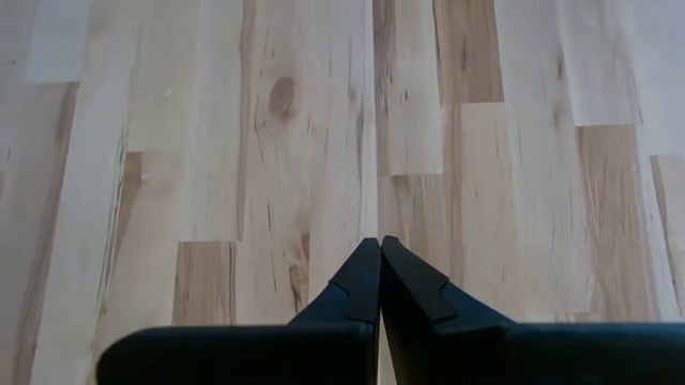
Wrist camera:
Q1. So which is further, point (207,338) or point (519,191)? Reply in plain English.
A1. It would be point (519,191).

Q2. If you measured from the camera, would point (384,41) or point (544,327) be closer? Reply in plain English.
A2. Pretty sure it's point (544,327).

Q3. the camera and point (493,126) more than 100 millimeters apart?
A3. Yes.

Q4. I want to know how far point (32,328) is from the camera. Reply in plain English.
A4. The depth is 224 millimeters.

Q5. From the camera, how far is point (546,27)? Reply in plain English.
A5. Approximately 244 millimeters.

Q6. Distance between point (519,191) and point (493,126) please
Reply in plain English.
A6. approx 46 millimeters

